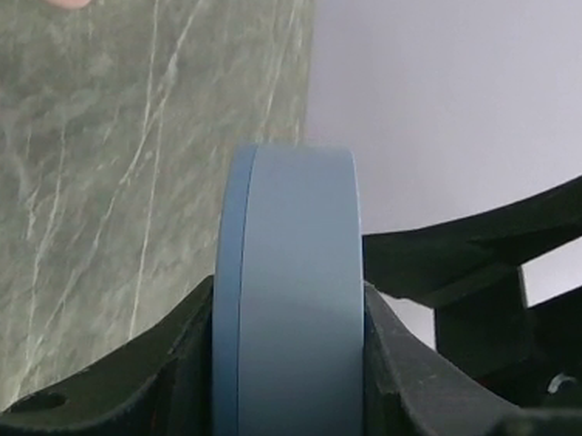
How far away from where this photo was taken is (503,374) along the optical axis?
0.238 m

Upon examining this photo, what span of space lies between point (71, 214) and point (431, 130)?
20.91 inches

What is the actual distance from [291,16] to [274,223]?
52.7 cm

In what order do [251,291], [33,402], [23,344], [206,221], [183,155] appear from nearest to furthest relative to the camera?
[33,402] → [251,291] → [23,344] → [183,155] → [206,221]

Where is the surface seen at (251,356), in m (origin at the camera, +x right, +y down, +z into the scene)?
(-0.007, 0.024, 0.105)

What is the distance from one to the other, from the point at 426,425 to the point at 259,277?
0.053m

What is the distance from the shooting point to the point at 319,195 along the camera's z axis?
122mm

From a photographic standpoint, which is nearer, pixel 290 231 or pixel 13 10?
pixel 290 231

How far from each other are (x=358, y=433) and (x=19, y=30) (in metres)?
0.209

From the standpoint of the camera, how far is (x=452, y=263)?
245 mm

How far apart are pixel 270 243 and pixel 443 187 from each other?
0.681 meters

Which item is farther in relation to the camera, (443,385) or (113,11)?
(113,11)

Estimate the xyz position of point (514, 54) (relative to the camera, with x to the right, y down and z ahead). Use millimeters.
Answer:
(255, -186, 677)

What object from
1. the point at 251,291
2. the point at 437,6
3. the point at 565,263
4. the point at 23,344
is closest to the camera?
the point at 251,291

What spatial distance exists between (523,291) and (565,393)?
47mm

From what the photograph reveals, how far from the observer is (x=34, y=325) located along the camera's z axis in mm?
286

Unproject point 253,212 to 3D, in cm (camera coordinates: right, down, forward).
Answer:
(-0.7, -0.1, 11.8)

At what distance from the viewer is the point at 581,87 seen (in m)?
0.672

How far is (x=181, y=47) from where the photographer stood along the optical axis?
14.88 inches

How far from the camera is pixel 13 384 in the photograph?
0.278 meters

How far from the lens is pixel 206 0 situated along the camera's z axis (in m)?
0.400

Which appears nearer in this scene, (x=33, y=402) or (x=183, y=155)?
(x=33, y=402)

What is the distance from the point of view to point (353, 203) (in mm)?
122
